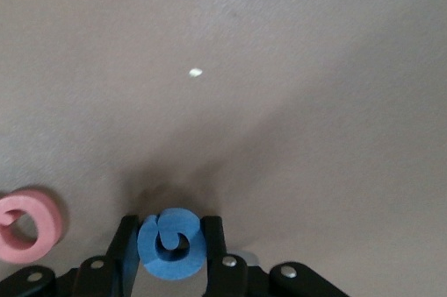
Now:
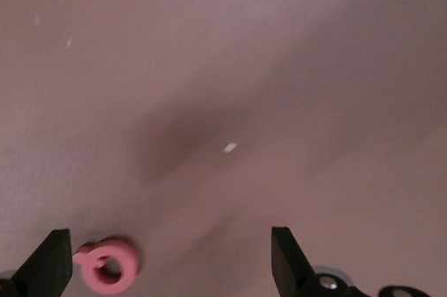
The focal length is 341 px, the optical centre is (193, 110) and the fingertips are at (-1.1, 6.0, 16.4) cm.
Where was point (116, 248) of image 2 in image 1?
[33, 201]
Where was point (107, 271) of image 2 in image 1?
[20, 233]
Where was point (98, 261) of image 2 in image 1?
[7, 216]
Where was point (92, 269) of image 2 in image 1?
out of view
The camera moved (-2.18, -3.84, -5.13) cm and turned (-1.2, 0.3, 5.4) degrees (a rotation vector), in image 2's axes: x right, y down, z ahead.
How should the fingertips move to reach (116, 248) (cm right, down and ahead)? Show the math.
In image 1: (33, 201)
Lens distortion: small
Corrected for the turn = (33, 201) rotated by (1.2, -0.3, -5.4) degrees = (41, 208)
Parallax in x = 41 − 116 = -75 px
Pixels from centre = 41 − 193 = -152 px
Depth = (focal length × move right − pixels from centre × move ahead) / parallax = (341 × (-2.18) − (-152) × (-5.13)) / (-75) = (-743.38 − 779.76) / (-75) = -1523.14 / (-75) = 20.3 cm
Right of the camera = (x − centre x) × depth / focal length = (116 − 193) × 20.3 / 341 = -4.6 cm
Down from the camera = (y − centre y) × depth / focal length = (248 − 110) × 20.3 / 341 = 8.2 cm
Offset = (right, down, depth) − fingertips = (-4.6, 8.2, 20.3) − (-1.1, 6.0, 16.4) = (-3.5, 2.2, 3.9) cm
Between the fingers? no
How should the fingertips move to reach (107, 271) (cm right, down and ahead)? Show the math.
In image 1: (20, 233)
Lens distortion: small
Corrected for the turn = (20, 233) rotated by (1.2, -0.3, -5.4) degrees = (31, 241)
Parallax in x = 31 − 107 = -76 px
Pixels from centre = 31 − 193 = -162 px
Depth = (focal length × move right − pixels from centre × move ahead) / parallax = (341 × (-2.18) − (-162) × (-5.13)) / (-76) = (-743.38 − 831.06) / (-76) = -1574.44 / (-76) = 20.7 cm
Right of the camera = (x − centre x) × depth / focal length = (107 − 193) × 20.7 / 341 = -5.2 cm
Down from the camera = (y − centre y) × depth / focal length = (271 − 110) × 20.7 / 341 = 9.8 cm
Offset = (right, down, depth) − fingertips = (-5.2, 9.8, 20.7) − (-1.1, 6.0, 16.4) = (-4.1, 3.8, 4.3) cm
Between the fingers? no
